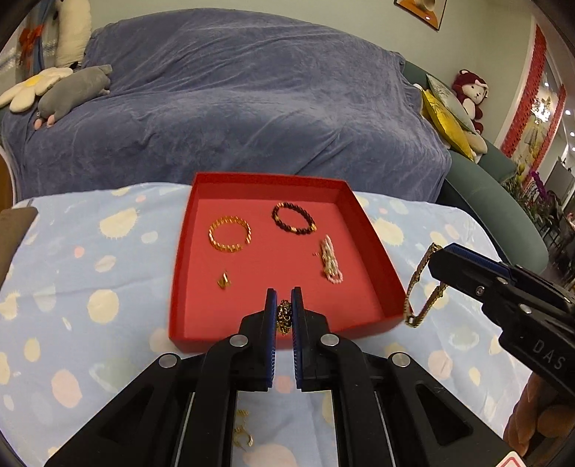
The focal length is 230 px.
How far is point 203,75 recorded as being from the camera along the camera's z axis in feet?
2.69

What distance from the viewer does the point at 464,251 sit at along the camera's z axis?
0.390 ft

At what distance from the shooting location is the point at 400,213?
0.44 m

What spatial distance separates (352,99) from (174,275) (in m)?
1.18

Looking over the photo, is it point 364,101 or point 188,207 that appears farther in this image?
point 364,101

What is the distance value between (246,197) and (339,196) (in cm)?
15.5

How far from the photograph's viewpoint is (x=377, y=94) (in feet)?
3.46

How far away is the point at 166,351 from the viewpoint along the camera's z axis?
180 mm

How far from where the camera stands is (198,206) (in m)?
0.33

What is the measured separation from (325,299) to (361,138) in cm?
75.6

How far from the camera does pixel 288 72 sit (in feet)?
3.02

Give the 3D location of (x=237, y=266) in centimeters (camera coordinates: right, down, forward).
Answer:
(-6.0, 4.0, 27.1)

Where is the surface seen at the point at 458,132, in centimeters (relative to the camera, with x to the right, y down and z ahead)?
(106.4, -64.2, 103.6)

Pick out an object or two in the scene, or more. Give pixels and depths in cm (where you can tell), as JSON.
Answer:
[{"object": "tray", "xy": [373, 246], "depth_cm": 28.9}, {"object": "dark maroon bead bracelet", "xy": [293, 224]}, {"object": "small gold ring", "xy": [224, 280]}, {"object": "gold chain", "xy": [284, 316]}, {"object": "pale pink-white pearl strand", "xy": [331, 263]}, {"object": "yellow-gold chain bracelet", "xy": [229, 235]}]

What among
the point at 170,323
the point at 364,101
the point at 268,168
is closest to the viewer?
the point at 170,323

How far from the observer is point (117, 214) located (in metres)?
0.28

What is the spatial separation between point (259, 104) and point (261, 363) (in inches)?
33.51
